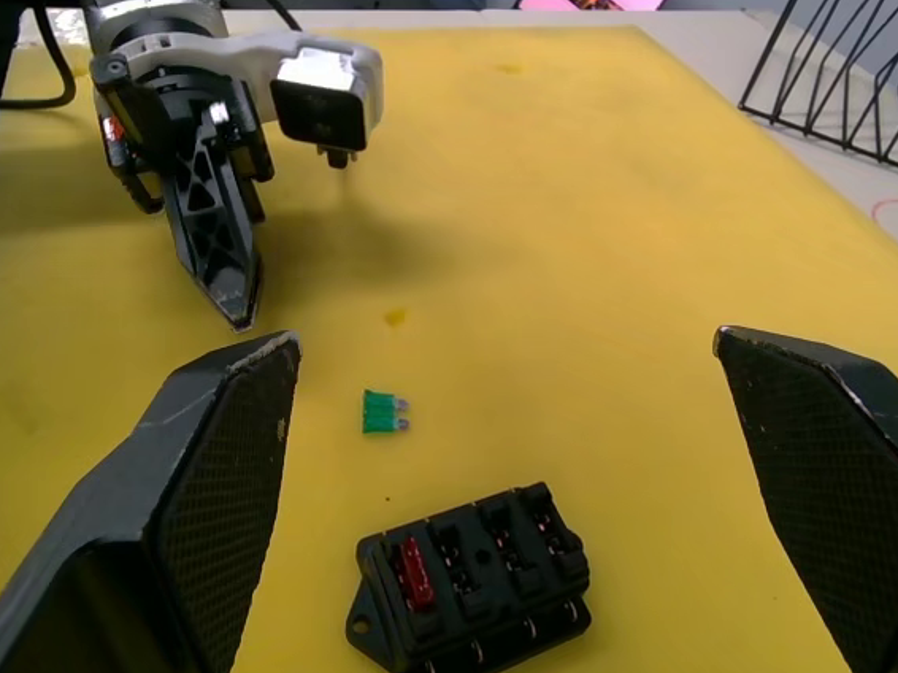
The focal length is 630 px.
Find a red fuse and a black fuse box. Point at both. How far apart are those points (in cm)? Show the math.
Red fuse: pixel (414, 572), depth ≈ 18.3 cm
Black fuse box: pixel (475, 588), depth ≈ 18.6 cm
Gap across the image ≈ 1.9 cm
Depth gap = 18.6 - 18.3 = 0.3 cm
Distance = √(gap across the image² + depth gap²) = √(1.9² + 0.3²) = 1.9 cm
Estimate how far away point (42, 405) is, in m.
0.231
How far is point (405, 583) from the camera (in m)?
0.183
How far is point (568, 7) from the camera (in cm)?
119.4
